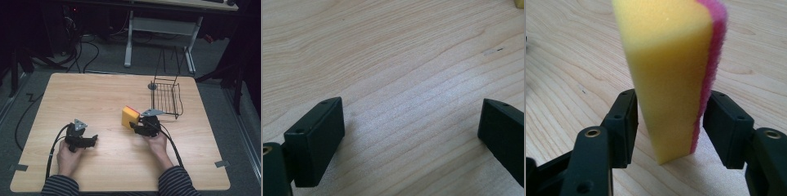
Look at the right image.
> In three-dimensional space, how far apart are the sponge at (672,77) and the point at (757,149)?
Approximately 4.2 centimeters.
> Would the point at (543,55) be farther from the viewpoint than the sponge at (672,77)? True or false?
True.
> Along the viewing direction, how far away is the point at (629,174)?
Estimated at 13.0 centimeters.
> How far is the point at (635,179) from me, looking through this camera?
12.8 centimeters or so.
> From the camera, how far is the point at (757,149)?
That's 6.5 centimeters.
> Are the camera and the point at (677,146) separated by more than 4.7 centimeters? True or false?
True.
